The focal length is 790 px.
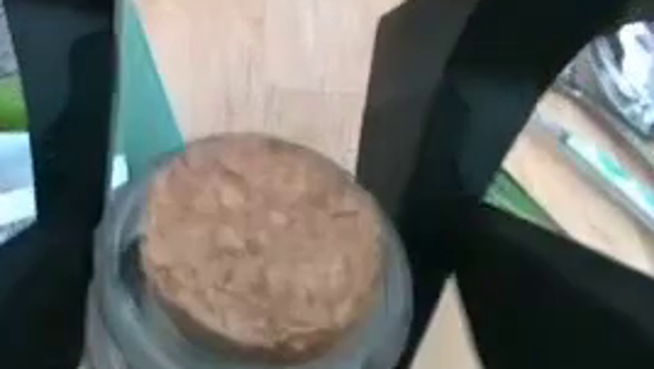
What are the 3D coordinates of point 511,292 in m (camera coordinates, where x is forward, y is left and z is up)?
(0.096, -0.020, -0.012)

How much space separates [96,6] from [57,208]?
3.0 centimetres

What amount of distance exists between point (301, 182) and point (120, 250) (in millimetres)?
24

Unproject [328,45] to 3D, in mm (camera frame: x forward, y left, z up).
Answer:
(350, 0, 61)

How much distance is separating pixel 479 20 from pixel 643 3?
0.075ft

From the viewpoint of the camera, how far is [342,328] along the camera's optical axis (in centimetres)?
9.1

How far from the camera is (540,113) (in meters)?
0.349

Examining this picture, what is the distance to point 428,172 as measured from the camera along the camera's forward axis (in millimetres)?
120

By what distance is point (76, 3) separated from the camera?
102mm

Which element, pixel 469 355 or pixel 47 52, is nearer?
pixel 47 52

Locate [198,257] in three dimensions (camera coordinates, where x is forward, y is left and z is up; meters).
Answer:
(0.091, 0.015, -0.008)

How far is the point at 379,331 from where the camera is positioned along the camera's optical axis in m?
0.096

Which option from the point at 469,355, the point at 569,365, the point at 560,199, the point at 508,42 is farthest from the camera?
the point at 560,199

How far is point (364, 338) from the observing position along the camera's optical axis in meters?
0.094

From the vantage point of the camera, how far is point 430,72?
122 millimetres

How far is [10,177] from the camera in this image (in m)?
0.200

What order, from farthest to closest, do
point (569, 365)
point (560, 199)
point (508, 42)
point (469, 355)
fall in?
point (560, 199), point (469, 355), point (508, 42), point (569, 365)

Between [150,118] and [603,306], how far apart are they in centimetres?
17.2

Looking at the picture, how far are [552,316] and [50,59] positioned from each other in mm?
70

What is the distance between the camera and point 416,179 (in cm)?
12.0

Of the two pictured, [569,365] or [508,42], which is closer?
[569,365]

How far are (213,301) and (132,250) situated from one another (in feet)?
0.042
